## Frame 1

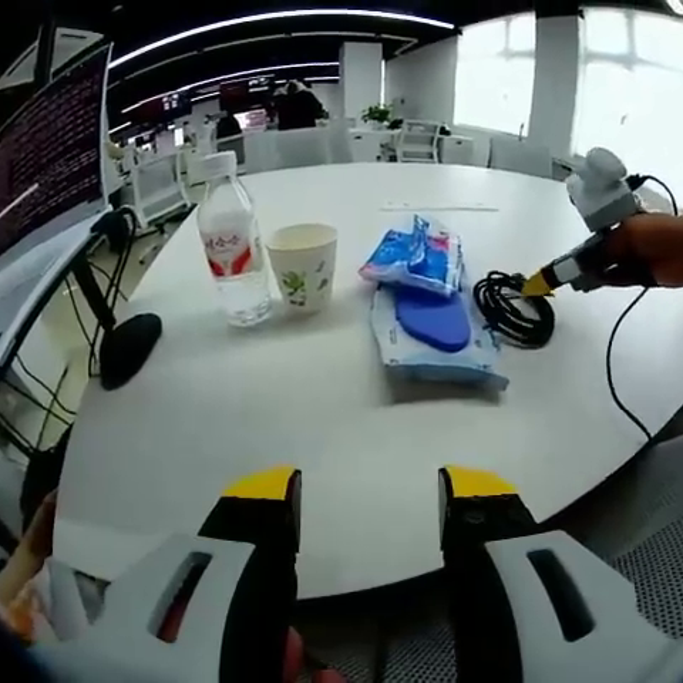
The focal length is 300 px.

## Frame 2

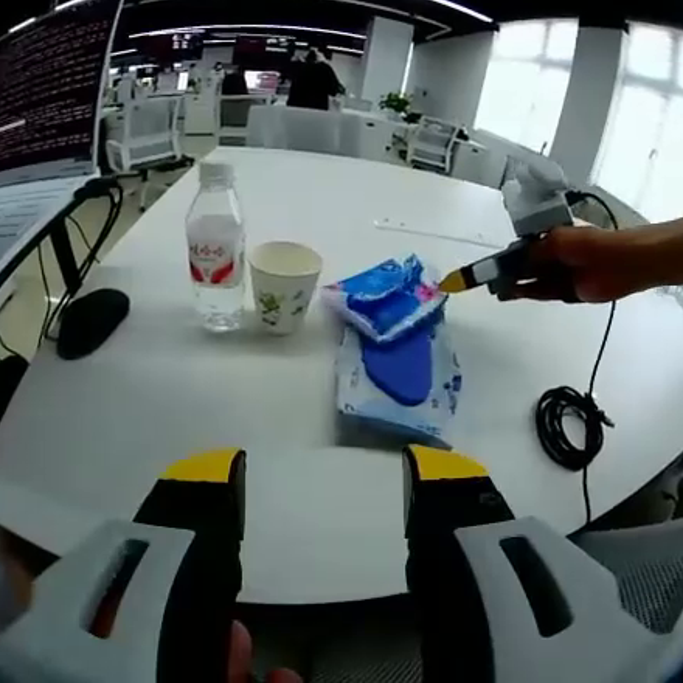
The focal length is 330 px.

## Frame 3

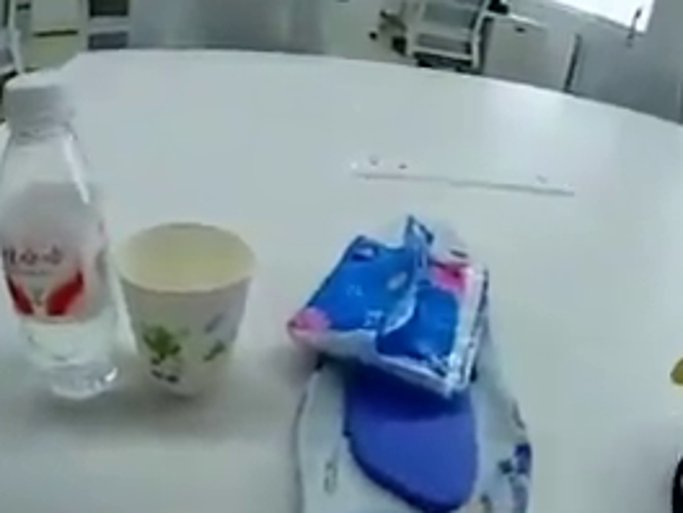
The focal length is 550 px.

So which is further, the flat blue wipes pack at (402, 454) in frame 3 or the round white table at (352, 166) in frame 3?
the round white table
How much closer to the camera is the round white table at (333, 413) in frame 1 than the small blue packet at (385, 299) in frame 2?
14.0 cm
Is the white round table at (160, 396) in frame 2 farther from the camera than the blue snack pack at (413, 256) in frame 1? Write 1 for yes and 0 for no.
0
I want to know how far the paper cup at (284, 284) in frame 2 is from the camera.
approx. 29.8 cm
